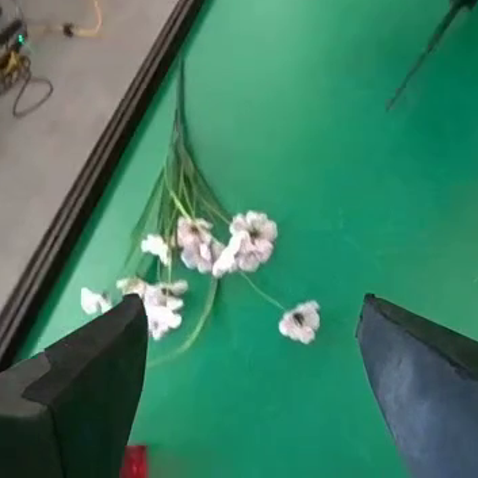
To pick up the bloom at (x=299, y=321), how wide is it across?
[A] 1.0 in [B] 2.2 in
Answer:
A
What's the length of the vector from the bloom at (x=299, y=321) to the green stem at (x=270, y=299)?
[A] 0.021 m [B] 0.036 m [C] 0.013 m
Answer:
B
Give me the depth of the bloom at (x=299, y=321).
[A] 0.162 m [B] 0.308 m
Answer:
B
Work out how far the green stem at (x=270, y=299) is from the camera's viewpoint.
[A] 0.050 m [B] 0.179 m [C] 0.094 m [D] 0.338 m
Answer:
D
